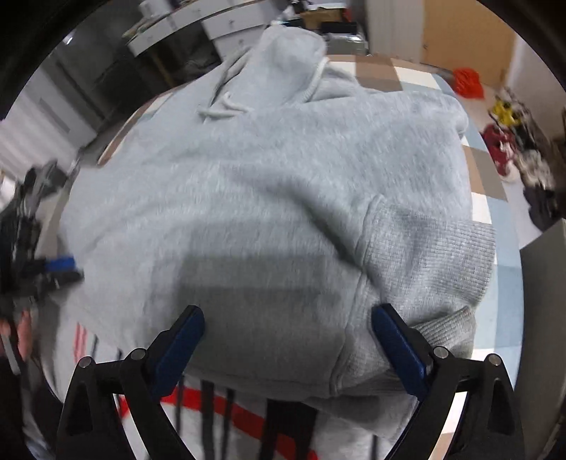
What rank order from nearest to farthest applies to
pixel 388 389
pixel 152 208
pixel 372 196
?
pixel 388 389, pixel 372 196, pixel 152 208

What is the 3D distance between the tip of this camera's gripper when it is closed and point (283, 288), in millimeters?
27

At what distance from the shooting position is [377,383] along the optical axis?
0.080 m

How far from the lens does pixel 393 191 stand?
0.112 metres

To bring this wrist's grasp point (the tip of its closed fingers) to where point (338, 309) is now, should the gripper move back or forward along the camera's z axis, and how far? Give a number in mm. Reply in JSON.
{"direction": "back", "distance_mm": 33}

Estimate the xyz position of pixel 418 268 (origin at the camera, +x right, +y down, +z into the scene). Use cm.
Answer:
(6.2, 1.2, 9.2)

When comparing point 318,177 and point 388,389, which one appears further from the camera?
point 318,177

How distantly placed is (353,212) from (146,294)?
5.67 inches

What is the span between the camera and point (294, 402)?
0.311ft

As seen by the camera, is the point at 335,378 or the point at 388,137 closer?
the point at 335,378

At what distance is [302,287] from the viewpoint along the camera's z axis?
0.343 feet

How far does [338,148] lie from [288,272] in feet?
0.286

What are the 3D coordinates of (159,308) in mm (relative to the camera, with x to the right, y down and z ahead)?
(-85, 42, 122)

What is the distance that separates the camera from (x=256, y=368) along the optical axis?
95 millimetres

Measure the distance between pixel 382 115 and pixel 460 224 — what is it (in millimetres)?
97

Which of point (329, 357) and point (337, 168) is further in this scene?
point (337, 168)

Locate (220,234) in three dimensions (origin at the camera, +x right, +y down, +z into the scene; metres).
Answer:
(-0.041, -0.006, 0.128)

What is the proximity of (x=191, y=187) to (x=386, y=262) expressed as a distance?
0.454 feet

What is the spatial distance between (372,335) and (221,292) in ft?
0.265

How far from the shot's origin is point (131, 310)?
0.127m

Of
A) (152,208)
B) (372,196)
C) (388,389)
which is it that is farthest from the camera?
(152,208)

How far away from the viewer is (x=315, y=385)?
8.7 centimetres

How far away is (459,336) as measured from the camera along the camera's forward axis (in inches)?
2.91

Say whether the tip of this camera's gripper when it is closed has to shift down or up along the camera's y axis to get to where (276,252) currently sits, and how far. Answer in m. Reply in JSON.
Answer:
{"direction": "up", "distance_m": 0.032}

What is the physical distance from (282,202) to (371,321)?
0.081m

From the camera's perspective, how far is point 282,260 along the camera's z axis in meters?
0.113

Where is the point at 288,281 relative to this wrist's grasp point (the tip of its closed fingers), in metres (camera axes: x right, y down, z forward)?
(-0.001, -0.018, -0.022)
